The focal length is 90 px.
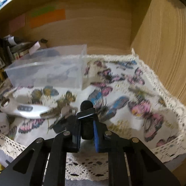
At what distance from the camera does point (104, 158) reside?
0.093 metres

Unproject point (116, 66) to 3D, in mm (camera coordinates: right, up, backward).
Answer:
(87, 97, -309)

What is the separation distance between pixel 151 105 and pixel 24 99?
301 millimetres

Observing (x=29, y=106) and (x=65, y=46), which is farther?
(x=65, y=46)

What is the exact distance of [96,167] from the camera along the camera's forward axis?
85mm

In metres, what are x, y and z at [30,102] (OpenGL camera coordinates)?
(-0.148, -0.022, -0.173)

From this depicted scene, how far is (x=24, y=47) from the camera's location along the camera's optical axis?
27.9 cm

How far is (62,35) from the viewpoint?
1.149 ft

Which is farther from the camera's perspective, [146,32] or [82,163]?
[146,32]

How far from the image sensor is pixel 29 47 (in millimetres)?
305

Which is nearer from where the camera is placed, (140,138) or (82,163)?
(82,163)

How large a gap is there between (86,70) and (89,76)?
4.1cm

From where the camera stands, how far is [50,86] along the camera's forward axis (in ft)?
0.691

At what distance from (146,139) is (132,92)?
9.8 cm

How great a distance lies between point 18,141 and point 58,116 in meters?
0.096

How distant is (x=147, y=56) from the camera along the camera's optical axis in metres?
0.248
